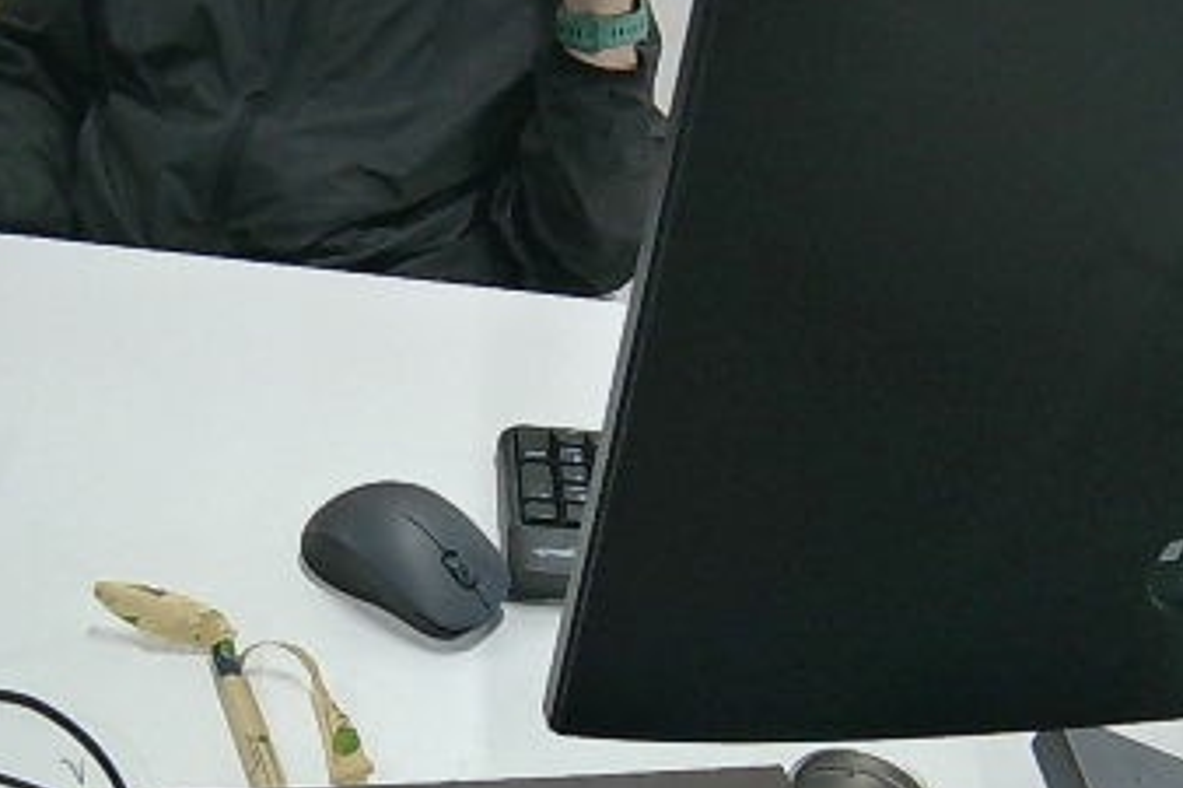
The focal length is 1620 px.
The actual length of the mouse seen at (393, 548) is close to 4 inches.
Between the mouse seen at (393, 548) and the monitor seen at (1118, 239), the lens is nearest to the monitor.
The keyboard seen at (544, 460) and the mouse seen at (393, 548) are 5 inches apart.
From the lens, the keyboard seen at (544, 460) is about 33 inches away.
